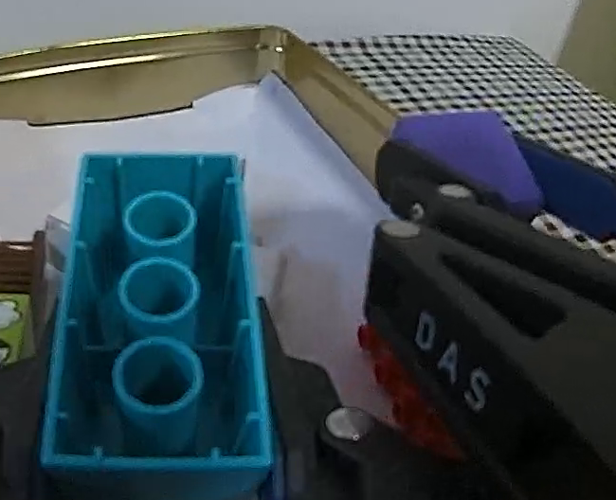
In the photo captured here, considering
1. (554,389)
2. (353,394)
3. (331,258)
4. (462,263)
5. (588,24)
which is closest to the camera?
(554,389)

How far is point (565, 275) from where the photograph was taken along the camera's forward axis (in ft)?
0.318

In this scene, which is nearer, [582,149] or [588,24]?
[582,149]

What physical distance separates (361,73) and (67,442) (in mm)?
361

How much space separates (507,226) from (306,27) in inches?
13.98

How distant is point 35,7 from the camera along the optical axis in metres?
0.321

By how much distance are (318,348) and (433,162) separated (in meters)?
0.087

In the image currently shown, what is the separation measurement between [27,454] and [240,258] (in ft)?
0.160

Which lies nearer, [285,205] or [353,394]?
[353,394]

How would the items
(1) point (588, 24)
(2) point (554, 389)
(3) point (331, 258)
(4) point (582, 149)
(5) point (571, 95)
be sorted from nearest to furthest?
(2) point (554, 389) < (3) point (331, 258) < (4) point (582, 149) < (5) point (571, 95) < (1) point (588, 24)

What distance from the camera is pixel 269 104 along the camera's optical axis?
0.315 metres

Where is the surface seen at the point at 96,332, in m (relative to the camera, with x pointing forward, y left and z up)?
(0.100, 0.037, -0.016)

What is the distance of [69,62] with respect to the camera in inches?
10.50

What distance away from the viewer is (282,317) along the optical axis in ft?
0.699

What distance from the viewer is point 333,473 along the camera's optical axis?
0.255 ft

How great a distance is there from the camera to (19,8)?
12.46 inches

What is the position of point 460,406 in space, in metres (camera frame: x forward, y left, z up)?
(0.080, -0.023, -0.023)

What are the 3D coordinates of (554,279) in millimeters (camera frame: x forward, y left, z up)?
(98, -45, -6)

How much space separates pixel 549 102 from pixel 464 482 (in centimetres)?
39.7

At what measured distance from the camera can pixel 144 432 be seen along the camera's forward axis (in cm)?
8.3

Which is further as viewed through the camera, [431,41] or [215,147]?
[431,41]

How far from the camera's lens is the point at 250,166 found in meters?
0.280

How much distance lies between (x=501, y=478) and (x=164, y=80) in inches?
10.99
